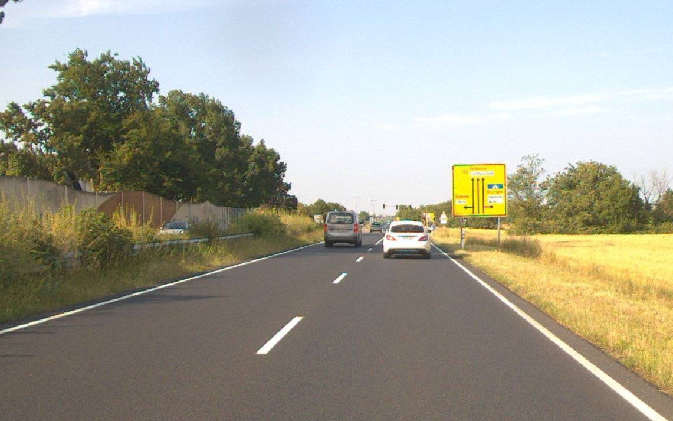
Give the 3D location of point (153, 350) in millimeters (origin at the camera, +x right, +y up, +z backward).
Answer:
(-2124, -1553, -11342)

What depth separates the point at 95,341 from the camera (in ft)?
39.9

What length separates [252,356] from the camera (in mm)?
10675

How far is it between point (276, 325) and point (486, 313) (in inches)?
152

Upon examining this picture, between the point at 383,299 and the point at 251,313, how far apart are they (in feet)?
12.0

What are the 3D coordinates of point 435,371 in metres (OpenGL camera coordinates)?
(1.01, -1.56, -9.67)

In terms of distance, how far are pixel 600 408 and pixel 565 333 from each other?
5066 mm

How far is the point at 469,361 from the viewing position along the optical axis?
10.2 meters

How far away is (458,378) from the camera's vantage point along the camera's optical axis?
365 inches

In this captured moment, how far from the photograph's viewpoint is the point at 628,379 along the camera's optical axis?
361 inches

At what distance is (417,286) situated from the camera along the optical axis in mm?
21908

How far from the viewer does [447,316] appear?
1522 centimetres

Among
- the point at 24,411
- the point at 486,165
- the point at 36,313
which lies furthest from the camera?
the point at 486,165

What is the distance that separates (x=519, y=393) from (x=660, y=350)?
2.66 metres

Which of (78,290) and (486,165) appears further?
(486,165)

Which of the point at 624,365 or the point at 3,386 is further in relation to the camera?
the point at 624,365

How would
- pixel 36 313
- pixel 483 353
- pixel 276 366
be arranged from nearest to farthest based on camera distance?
pixel 276 366 → pixel 483 353 → pixel 36 313

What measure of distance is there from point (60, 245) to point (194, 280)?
12.0 feet

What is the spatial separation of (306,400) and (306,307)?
860 cm

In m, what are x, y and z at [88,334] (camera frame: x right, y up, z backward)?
(-3.22, -1.55, -12.82)

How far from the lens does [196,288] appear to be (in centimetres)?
2104

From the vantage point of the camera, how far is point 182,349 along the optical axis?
1134 cm

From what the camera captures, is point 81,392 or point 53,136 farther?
point 53,136
